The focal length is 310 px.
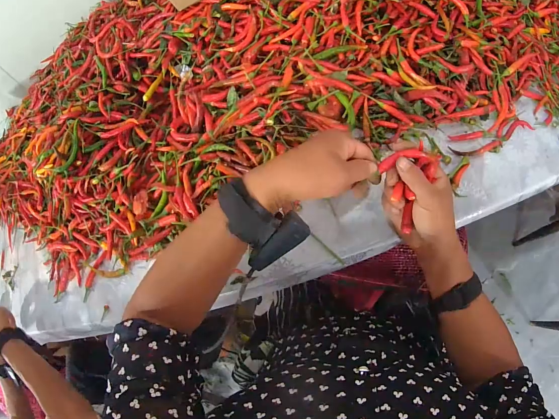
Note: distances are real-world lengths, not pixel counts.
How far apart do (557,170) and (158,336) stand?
0.545 meters

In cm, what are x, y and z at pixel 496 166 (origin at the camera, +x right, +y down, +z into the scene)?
(28.9, -5.6, 33.9)

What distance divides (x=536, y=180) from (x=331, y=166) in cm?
31.2

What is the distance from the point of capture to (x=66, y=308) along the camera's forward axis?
42.2cm

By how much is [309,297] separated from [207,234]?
316 mm

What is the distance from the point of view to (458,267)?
0.292 meters

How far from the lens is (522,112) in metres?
0.345

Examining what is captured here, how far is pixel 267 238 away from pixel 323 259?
8.8 cm

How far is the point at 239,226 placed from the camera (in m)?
0.276

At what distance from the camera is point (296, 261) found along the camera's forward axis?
1.198ft

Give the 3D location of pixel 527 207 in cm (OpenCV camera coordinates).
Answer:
(99.7, 0.5, 95.8)

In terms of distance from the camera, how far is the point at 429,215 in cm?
28.8

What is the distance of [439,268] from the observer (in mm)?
298

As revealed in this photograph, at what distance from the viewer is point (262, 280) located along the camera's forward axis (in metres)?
0.365

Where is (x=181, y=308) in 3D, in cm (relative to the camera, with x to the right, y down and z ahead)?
(-9.5, 9.4, 27.4)

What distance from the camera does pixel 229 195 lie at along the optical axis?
0.274m
